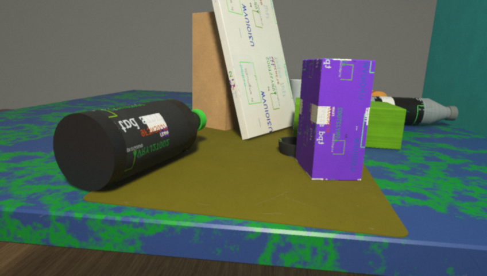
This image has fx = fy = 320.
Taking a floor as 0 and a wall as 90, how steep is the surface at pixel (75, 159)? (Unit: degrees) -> 90°
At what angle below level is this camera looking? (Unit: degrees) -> 13°
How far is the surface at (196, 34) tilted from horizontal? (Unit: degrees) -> 90°
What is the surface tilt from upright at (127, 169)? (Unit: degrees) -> 30°
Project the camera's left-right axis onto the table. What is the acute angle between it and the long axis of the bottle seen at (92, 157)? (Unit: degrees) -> 69°
